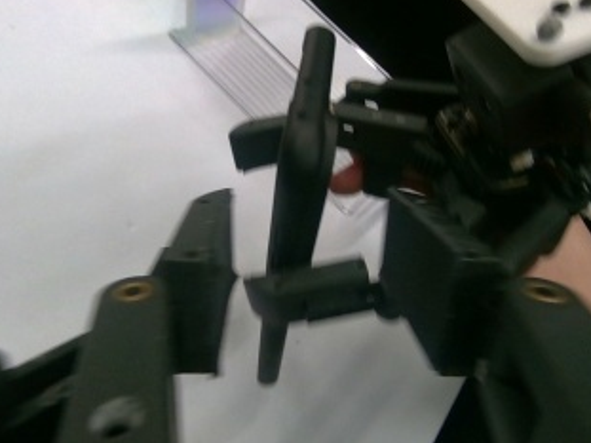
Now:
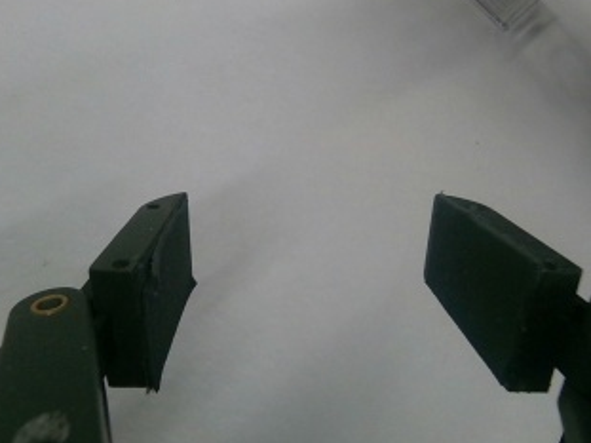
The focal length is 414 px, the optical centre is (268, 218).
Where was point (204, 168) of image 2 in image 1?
hidden
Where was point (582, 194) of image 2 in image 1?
[399, 374]
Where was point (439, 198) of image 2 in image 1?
on the gripper
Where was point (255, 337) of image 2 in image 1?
out of view
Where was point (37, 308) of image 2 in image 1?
on the gripper
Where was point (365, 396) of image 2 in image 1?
out of view
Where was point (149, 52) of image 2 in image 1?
out of view
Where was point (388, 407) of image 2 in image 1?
out of view
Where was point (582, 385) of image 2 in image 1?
on the gripper
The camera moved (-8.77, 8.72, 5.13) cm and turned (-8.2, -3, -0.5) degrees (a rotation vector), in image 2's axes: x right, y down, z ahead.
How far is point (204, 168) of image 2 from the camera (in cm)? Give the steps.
Match in image 1: hidden, so can't triangulate
Estimated depth ≈ 17.0 cm
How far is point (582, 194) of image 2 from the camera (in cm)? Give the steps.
Match in image 1: (399, 374)
Lens distortion: small
With the camera's turn undone = (399, 374) rotated by (8.2, 3, 0.5) degrees = (416, 313)
Parallax in x = 416 - 582 = -166 px
Pixels from centre = 416 - 268 = 148 px
Depth = (focal length × move right - pixels from centre × move ahead) / parallax = (414 × (-8.77) - 148 × 5.13) / (-166) = (-3630.78 - 759.24) / (-166) = -4390.02 / (-166) = 26.4 cm
